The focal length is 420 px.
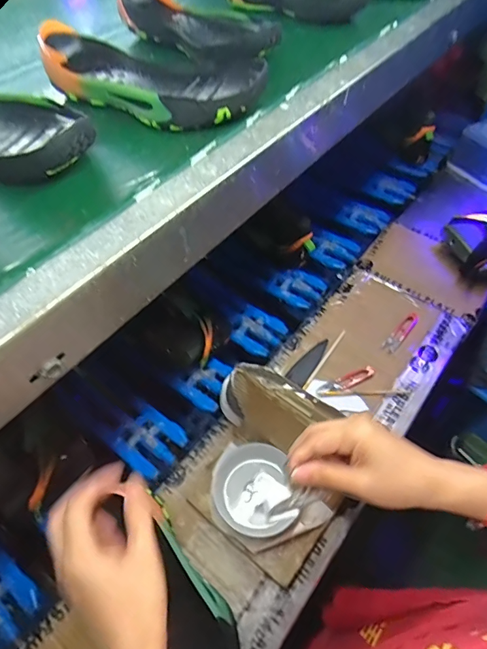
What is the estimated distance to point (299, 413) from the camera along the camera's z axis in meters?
0.471

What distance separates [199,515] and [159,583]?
0.943 ft

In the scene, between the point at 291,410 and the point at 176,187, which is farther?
the point at 291,410

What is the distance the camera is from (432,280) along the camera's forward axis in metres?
0.808

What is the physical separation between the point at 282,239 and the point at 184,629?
2.228 feet

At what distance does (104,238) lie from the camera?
0.357 m

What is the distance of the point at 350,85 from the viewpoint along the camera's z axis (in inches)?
20.66

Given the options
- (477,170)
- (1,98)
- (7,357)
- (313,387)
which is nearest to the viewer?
(7,357)

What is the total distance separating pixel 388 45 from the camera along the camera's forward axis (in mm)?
603

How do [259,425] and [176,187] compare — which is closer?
[176,187]

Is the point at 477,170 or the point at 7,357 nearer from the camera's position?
the point at 7,357

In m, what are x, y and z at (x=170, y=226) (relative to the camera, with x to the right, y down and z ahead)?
(-0.066, -0.088, 0.381)

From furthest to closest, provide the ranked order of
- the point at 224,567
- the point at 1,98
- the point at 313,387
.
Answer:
the point at 313,387 → the point at 224,567 → the point at 1,98

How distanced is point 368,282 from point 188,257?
478mm

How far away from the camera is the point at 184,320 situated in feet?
2.415

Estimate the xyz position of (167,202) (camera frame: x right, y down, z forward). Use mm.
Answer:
(-70, -111, 385)

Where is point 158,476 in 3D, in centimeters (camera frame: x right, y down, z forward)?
(-12.9, 23.2, 64.4)

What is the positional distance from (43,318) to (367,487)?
284 millimetres

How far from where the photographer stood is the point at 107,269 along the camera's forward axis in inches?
13.54

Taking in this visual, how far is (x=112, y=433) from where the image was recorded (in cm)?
68.2

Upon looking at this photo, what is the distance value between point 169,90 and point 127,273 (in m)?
0.261

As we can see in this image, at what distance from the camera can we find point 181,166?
1.381 feet

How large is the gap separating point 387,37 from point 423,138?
0.490m
